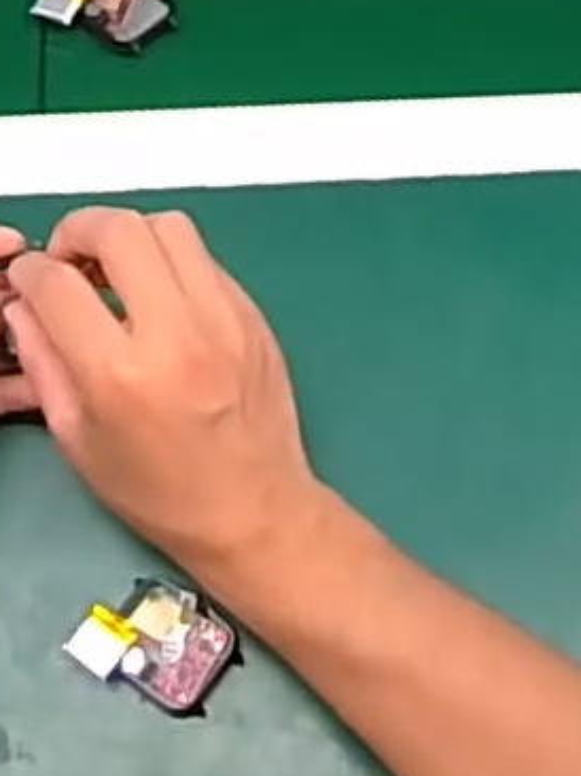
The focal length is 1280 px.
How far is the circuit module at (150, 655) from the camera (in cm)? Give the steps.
Endpoints: (94, 604), (213, 691)
Physical size ≈ 5.4 cm
Size in the image = √((213 - 94)² + (691 - 604)²) = 147 px
Depth = focal length · physical size / size in the image = 1280 · 5.4 / 147 = 47.0 cm
